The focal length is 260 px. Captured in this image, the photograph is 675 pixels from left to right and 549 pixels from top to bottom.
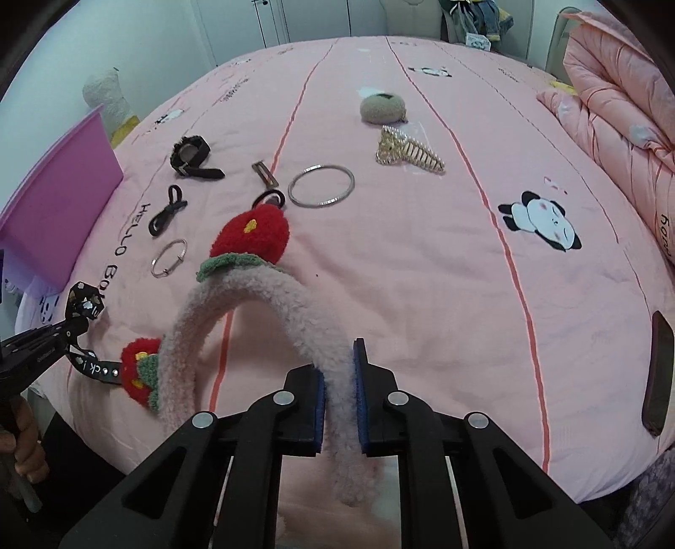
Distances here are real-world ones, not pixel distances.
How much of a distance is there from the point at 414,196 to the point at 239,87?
66.2 cm

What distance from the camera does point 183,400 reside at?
5.38 inches

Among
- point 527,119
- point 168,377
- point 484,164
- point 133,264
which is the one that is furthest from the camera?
point 527,119

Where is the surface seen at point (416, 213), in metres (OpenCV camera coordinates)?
(0.074, -0.072, 0.235)

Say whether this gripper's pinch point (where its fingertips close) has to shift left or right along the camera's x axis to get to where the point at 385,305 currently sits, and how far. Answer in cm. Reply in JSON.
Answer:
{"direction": "right", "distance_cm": 3.4}

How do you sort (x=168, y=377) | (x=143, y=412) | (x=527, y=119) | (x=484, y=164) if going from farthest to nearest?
1. (x=527, y=119)
2. (x=484, y=164)
3. (x=143, y=412)
4. (x=168, y=377)

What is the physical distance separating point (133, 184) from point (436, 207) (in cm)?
51.3

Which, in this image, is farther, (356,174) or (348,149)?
(348,149)

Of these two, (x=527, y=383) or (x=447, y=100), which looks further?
(x=447, y=100)

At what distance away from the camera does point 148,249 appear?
0.255 m

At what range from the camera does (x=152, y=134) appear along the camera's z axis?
0.458 m

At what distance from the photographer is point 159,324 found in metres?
0.202

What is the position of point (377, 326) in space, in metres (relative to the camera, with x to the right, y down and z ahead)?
(0.028, 0.028, 0.185)

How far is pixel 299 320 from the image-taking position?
0.114m

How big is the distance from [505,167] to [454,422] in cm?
34.6

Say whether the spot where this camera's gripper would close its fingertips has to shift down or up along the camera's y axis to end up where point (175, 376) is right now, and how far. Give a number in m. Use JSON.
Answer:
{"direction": "down", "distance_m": 0.020}

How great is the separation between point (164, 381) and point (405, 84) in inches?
25.72

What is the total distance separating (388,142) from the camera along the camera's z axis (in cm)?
28.0

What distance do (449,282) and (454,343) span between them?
0.051 metres

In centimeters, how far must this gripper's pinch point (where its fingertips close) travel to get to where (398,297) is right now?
8.4

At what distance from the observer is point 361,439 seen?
6.5 cm

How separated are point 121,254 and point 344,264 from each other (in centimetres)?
30.6

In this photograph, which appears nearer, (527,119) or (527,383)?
(527,383)

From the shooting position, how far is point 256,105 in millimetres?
432

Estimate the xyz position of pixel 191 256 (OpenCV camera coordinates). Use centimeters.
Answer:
(-15.5, -3.4, 23.9)

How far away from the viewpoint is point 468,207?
23.6 centimetres

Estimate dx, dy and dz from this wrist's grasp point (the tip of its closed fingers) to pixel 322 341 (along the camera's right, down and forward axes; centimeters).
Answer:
(-0.8, -1.4, -2.3)
